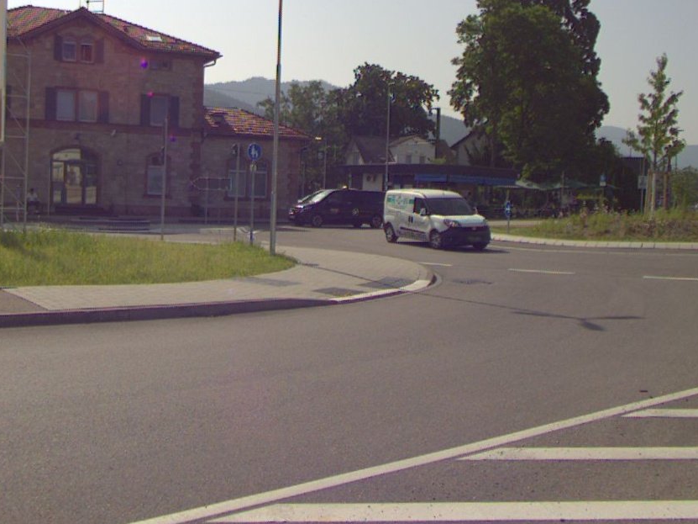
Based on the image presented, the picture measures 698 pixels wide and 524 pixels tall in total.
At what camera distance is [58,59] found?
4066 cm

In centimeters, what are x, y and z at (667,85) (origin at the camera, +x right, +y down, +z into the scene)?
(1269, -697, 3619)

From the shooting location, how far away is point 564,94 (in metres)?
66.8

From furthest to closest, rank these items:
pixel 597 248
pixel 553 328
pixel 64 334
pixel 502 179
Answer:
pixel 502 179 → pixel 597 248 → pixel 553 328 → pixel 64 334

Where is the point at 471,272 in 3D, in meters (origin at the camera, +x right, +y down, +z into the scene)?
(2.44, 0.20, 17.87)

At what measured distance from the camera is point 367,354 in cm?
859

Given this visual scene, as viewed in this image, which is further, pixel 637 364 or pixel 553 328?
pixel 553 328

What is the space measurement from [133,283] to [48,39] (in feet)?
106

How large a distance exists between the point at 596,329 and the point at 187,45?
36.3 m

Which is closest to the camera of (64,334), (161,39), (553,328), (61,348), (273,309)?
(61,348)

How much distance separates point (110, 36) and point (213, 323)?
35.5m

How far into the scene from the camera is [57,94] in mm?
41164

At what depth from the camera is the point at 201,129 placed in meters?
45.0

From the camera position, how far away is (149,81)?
43.2m

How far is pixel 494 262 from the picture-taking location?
20.8m

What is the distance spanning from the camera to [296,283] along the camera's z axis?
14.3 m

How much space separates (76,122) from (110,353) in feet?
119

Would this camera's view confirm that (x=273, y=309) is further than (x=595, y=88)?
No

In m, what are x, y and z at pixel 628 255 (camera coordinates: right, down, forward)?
(6.98, -0.21, 22.75)

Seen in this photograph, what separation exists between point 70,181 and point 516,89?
1645 inches

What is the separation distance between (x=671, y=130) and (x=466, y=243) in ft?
48.4

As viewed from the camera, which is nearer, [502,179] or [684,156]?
[684,156]

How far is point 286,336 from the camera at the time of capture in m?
9.49
